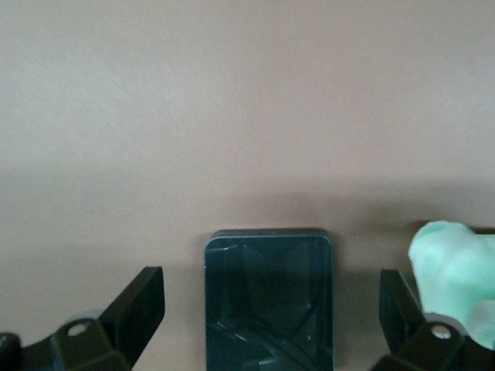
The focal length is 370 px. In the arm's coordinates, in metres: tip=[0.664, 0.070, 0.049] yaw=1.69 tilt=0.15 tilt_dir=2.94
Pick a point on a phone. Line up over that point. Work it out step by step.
Phone: at (269, 285)
Where the gripper would land: (275, 252)
Error right in the image ≈ -0.004 m
Error up in the image ≈ -0.019 m
Image right, in the arm's axes = (cos(yaw), sin(yaw)) = (cos(1.69), sin(1.69)) = (-0.119, 0.993)
Image up, in the arm's axes = (-sin(yaw), cos(yaw)) = (-0.993, -0.119)
Move = error right × image right + error up × image up = -0.004 × (-0.119, 0.993) + (-0.019) × (-0.993, -0.119) = (0.019, -0.002) m
New position = tip + move = (0.664, 0.070) + (0.019, -0.002) = (0.683, 0.068) m
Length of the move = √(0.019² + (-0.002)²) = 0.019 m
Lined up before the move (within 0.02 m)? 0.019 < 0.02, so yes
